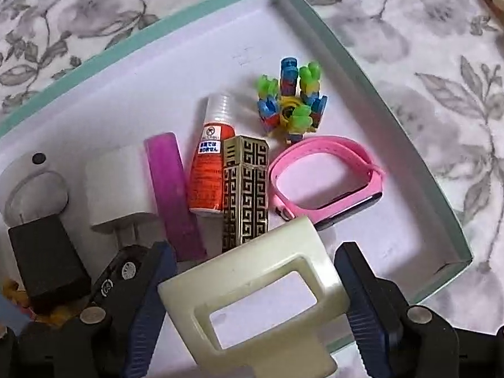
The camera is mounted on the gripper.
If the orange glue bottle near [205, 184] and the pink wristband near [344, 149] were both pushed leftward across the camera's view, which of the orange glue bottle near [205, 184] or the pink wristband would be in the lead?
A) the orange glue bottle
B) the pink wristband
A) the orange glue bottle

Does dragging the pink wristband rightward take it away from the middle of the image?
A) yes
B) no
A) yes

